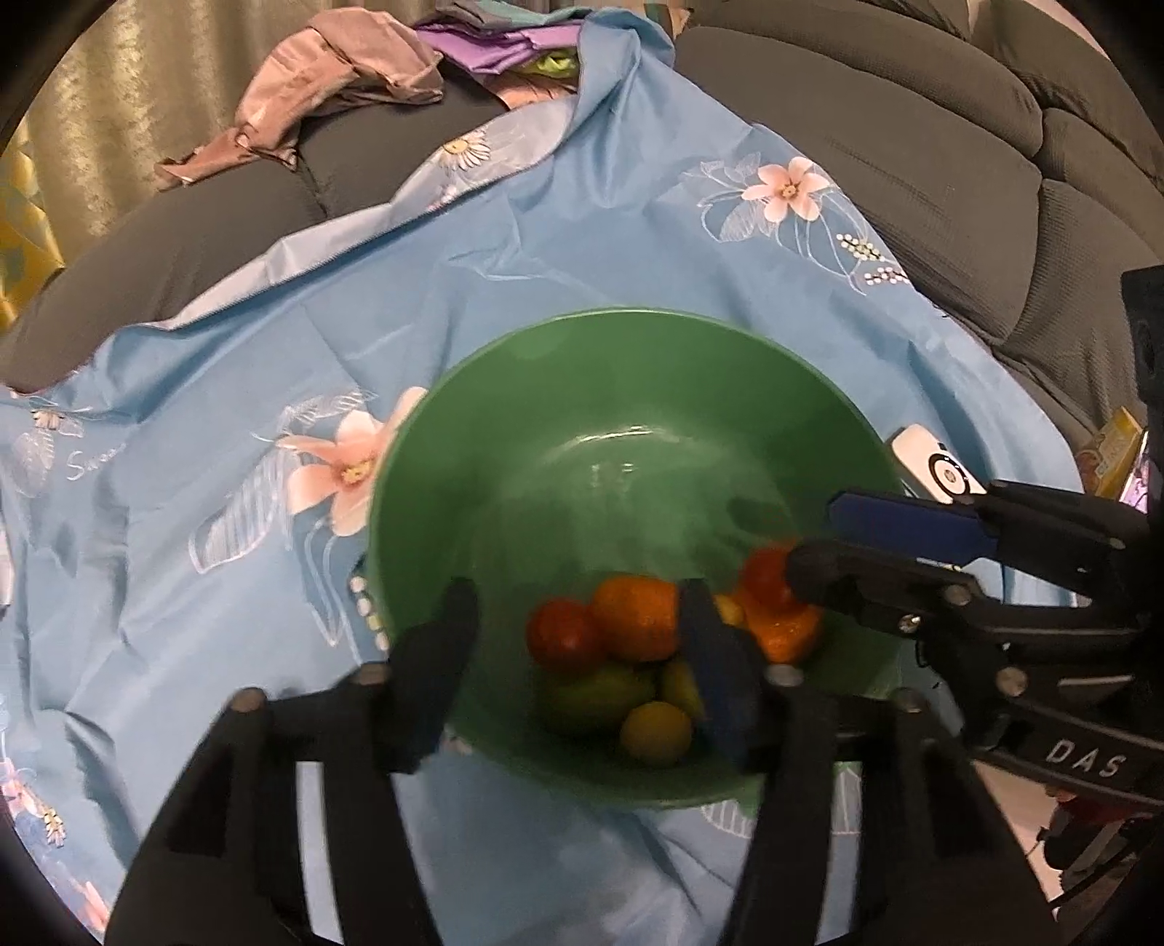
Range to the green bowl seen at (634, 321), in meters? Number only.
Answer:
0.211
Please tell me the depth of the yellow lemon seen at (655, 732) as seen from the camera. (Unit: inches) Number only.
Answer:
5.4
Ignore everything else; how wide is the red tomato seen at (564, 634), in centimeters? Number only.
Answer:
2.7
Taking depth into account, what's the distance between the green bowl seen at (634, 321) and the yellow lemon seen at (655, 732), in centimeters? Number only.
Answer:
18.3
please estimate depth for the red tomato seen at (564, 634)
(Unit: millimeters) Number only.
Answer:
153
